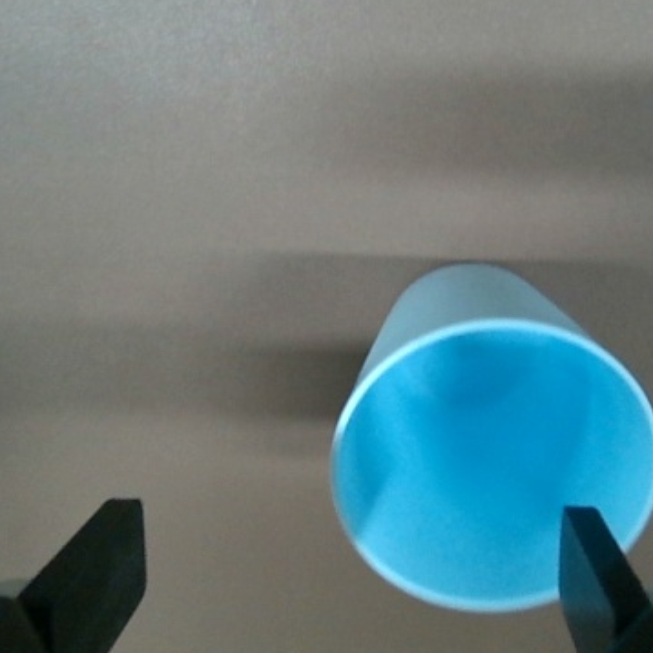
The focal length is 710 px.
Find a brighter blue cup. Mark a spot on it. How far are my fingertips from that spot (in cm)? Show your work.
Where the fingertips would meet: at (353, 543), depth ≈ 16.4 cm
Brighter blue cup: at (487, 418), depth ≈ 24.0 cm
Ahead = object depth - fingertip depth = 24.0 - 16.4 = 7.6 cm
Right of the fingertips ≈ 4.1 cm
Down from the fingertips ≈ -1.4 cm
Straight-line distance = √(ahead² + right² + down²) = √(7.6² + 4.1² + (-1.4)²) = 8.7 cm
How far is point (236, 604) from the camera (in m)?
0.28
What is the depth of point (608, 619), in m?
0.12
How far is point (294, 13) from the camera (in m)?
0.21
